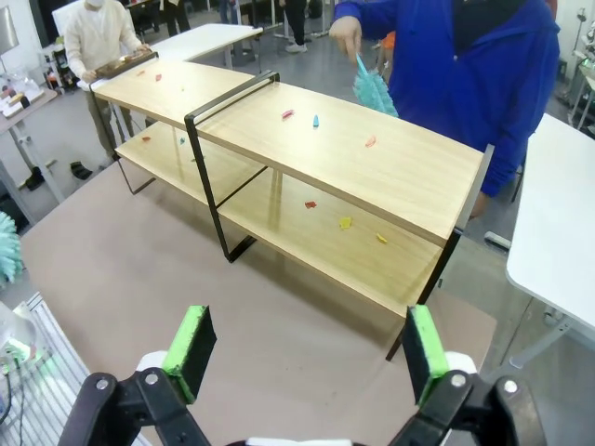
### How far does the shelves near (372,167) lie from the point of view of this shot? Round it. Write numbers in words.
Forty-one centimetres

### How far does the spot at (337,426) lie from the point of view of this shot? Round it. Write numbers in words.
Fifty centimetres

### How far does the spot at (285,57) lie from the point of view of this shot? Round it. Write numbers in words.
Three hundred fifty-nine centimetres

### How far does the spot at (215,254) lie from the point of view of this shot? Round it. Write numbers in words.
Seventy-six centimetres

